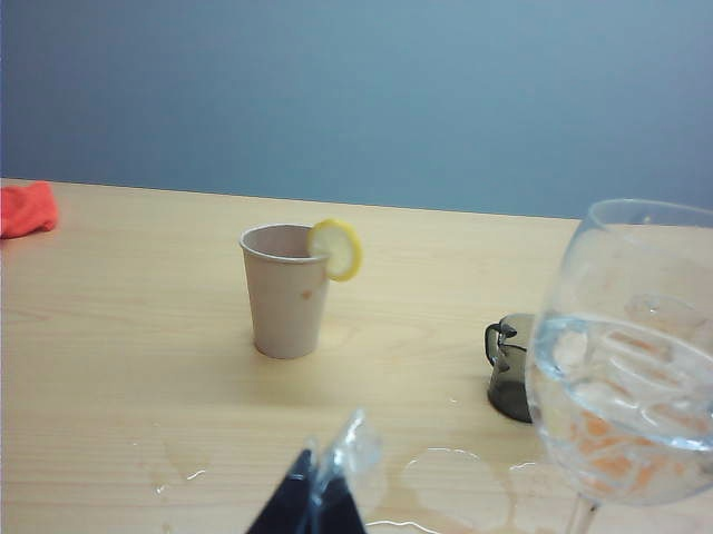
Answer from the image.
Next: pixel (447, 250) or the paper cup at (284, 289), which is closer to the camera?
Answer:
paper cup at (284, 289)
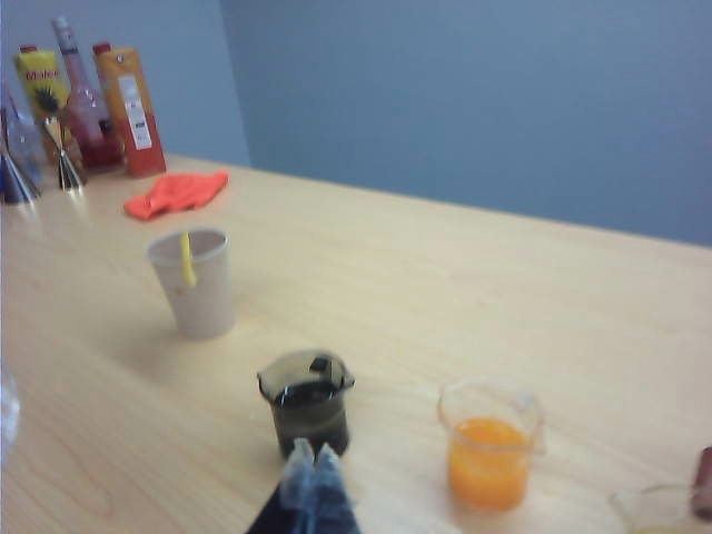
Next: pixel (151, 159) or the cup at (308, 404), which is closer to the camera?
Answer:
cup at (308, 404)
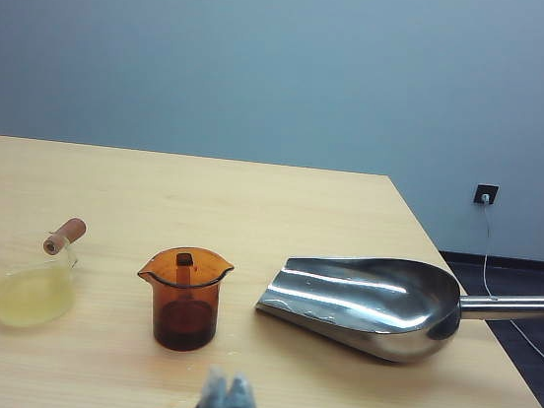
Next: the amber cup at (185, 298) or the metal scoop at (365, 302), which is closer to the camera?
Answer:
amber cup
